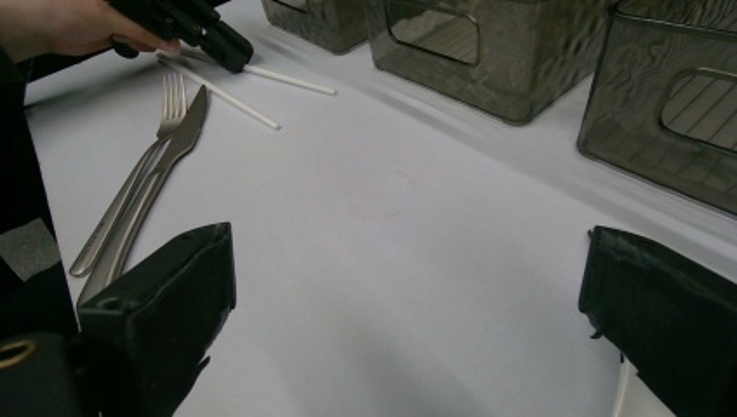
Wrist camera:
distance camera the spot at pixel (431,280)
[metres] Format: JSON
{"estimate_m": 0.177}
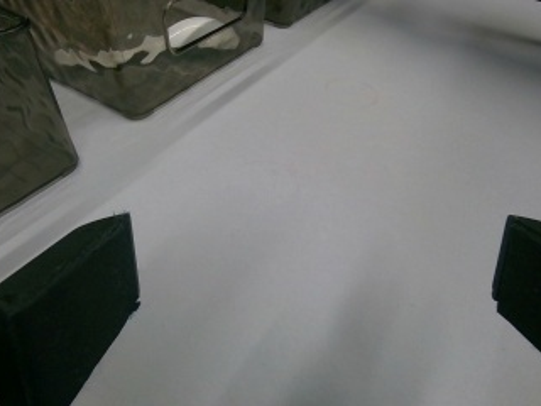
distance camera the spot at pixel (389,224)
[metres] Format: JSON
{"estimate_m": 0.197}
